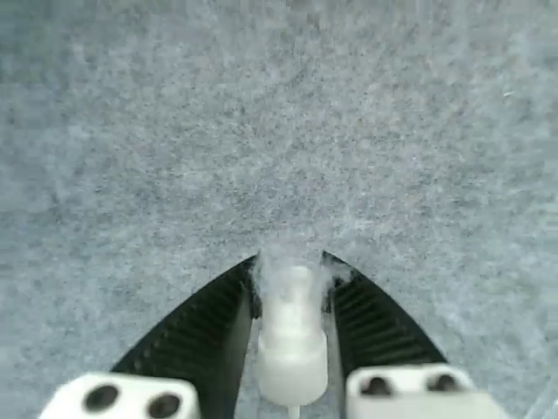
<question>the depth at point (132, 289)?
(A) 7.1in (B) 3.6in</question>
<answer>(A)</answer>
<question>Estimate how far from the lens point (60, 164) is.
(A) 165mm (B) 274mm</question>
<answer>(A)</answer>
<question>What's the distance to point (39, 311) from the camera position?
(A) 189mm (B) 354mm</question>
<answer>(A)</answer>
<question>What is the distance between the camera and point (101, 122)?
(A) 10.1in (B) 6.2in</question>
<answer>(B)</answer>
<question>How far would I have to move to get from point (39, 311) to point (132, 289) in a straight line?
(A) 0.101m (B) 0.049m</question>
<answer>(B)</answer>
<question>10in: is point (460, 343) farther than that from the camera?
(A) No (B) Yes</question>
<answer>(A)</answer>
